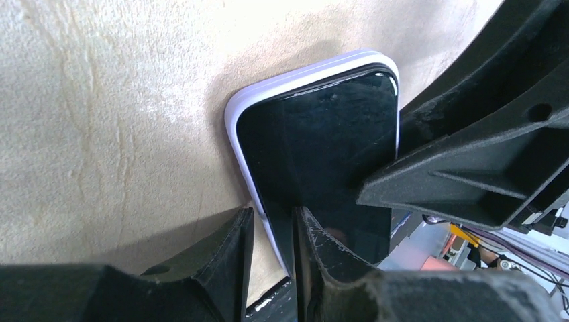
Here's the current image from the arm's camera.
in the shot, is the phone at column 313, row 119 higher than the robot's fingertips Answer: Yes.
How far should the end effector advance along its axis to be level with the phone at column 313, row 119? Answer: Around 1.3 centimeters forward.
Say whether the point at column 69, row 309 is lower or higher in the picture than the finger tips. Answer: In the picture, the point at column 69, row 309 appears lower than the finger tips.
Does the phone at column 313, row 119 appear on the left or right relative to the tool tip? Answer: Confirmed: right.
